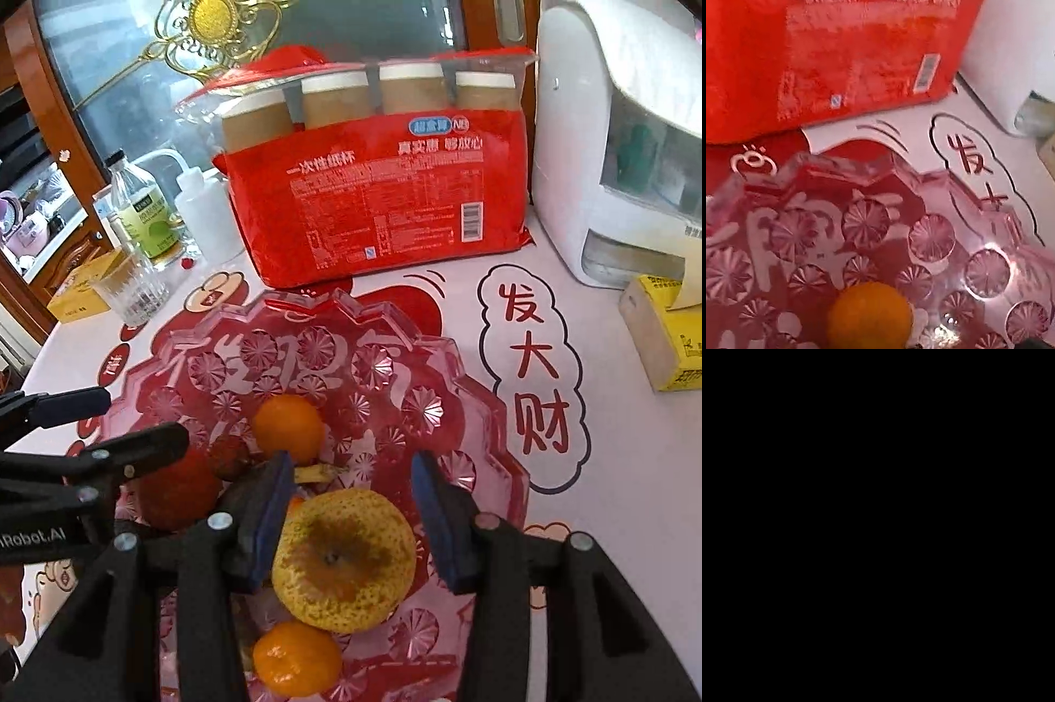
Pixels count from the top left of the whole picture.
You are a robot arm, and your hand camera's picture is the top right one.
closer to camera: the surface at (968, 11) or the surface at (819, 208)?

The surface at (819, 208).

Tell me the distance from the camera to the surface at (765, 209). Give it in cm.

18.1 cm.

What's the camera depth reading for the surface at (760, 6) (cm)?

20.3 cm.

I'd like to know the distance between the surface at (760, 6) and the surface at (968, 11). Give it in cm.

19.8 cm.

What's the distance from my viewpoint to the surface at (856, 154) (cm)?

31.4 cm.

